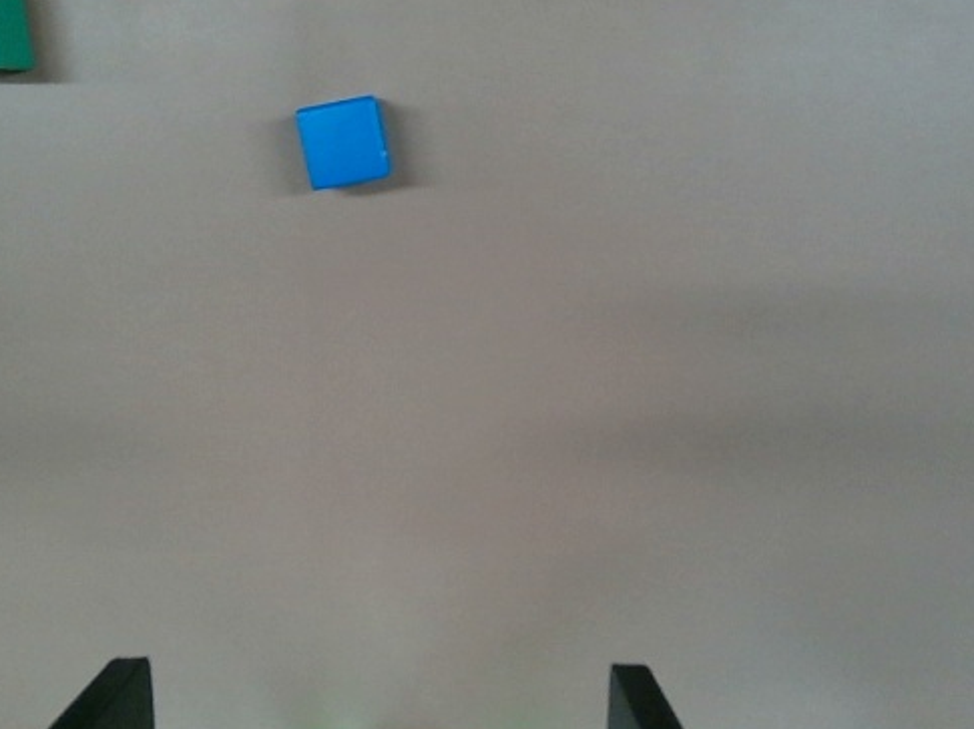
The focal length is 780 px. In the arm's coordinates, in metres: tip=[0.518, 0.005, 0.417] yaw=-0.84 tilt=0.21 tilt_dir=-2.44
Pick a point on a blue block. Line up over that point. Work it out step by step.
Blue block: pixel (344, 139)
Where the gripper would land: (422, 293)
Error right in the picture ≈ -0.046 m
Error up in the picture ≈ 0.107 m
Picture right, in the arm's axes = (cos(yaw), sin(yaw)) = (cos(-0.84), sin(-0.84)) = (0.667, -0.745)
Picture up, in the arm's axes = (-sin(yaw), cos(yaw)) = (0.745, 0.667)
Move = error right × picture right + error up × picture up = -0.046 × (0.667, -0.745) + 0.107 × (0.745, 0.667) = (0.049, 0.106) m
Goal = tip + move = (0.518, 0.005) + (0.049, 0.106) = (0.567, 0.111) m
Distance to move = √(0.049² + 0.106²) = 0.117 m
Lined up to begin with (within 0.02 m)? 0.117 ≥ 0.02, so no
